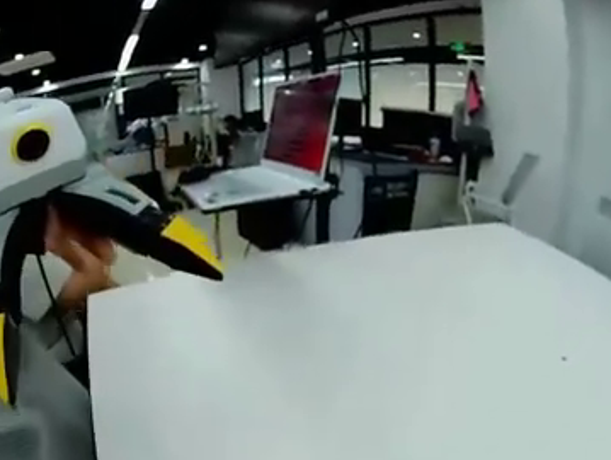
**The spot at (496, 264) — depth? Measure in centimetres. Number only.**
73

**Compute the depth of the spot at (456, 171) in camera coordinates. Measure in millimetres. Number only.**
2265

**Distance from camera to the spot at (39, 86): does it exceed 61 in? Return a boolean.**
True

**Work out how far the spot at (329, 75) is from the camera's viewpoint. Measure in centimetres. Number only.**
68

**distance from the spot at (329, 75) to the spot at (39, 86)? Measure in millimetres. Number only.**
5134

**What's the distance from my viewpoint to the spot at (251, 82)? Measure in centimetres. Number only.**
487

